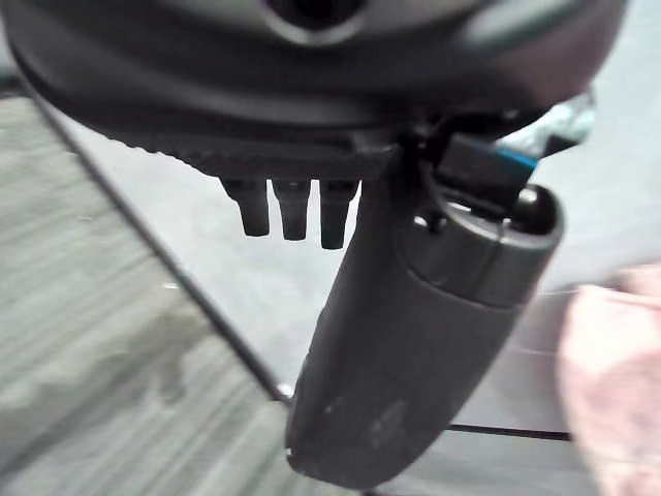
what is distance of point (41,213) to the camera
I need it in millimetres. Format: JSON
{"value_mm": 603}
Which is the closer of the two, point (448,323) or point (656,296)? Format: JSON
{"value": "point (448,323)"}
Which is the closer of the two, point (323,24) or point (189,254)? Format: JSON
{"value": "point (323,24)"}
